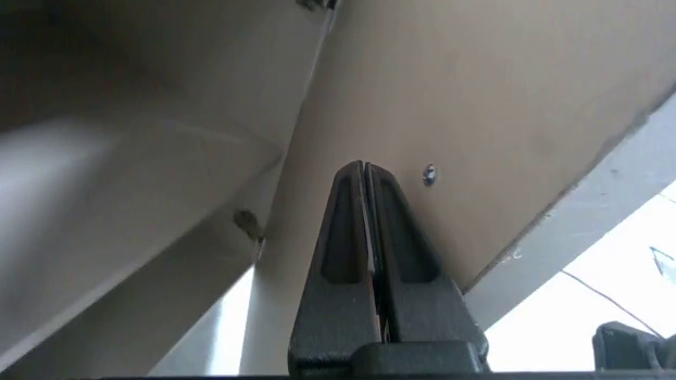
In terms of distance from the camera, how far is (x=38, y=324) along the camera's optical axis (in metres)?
0.247

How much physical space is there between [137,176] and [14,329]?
7.00 inches

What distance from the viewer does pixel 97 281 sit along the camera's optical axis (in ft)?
0.928

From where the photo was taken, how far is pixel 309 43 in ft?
1.464

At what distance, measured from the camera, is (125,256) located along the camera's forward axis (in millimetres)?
308

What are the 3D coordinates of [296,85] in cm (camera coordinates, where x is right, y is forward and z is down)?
(-5.7, 48.2, -14.2)

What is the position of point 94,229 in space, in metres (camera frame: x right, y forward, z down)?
(-0.218, 0.313, 0.035)

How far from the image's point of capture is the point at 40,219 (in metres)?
0.298

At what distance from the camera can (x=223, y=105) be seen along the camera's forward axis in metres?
0.537

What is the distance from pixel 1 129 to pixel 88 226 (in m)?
0.150

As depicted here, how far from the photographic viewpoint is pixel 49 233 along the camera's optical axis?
0.960 feet

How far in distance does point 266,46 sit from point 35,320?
14.95 inches

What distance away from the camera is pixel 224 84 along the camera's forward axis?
1.702 ft

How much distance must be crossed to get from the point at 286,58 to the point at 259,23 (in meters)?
0.054

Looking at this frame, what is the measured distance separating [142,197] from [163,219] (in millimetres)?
35

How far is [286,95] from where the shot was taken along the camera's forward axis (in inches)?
19.52

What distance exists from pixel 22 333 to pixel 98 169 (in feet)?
0.571

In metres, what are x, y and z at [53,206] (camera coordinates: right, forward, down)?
(-0.253, 0.311, 0.015)
